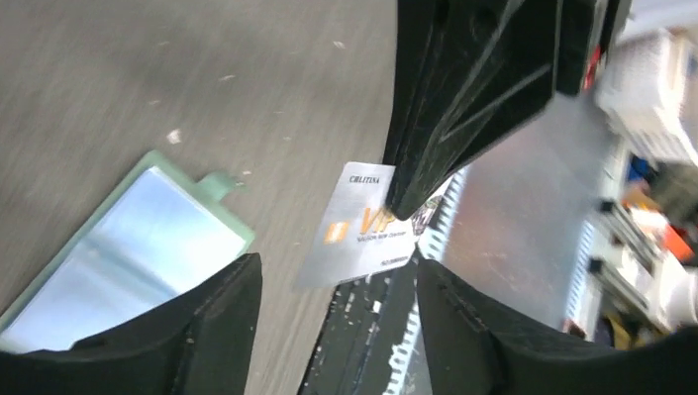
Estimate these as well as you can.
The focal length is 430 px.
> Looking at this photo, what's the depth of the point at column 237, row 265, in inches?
5.0 in
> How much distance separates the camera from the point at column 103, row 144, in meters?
0.287 m
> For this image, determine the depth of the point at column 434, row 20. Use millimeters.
137 mm
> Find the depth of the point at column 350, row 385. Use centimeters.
42.0 cm
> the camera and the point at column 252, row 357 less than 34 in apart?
Yep
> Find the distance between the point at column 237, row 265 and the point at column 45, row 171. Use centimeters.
21.4 cm
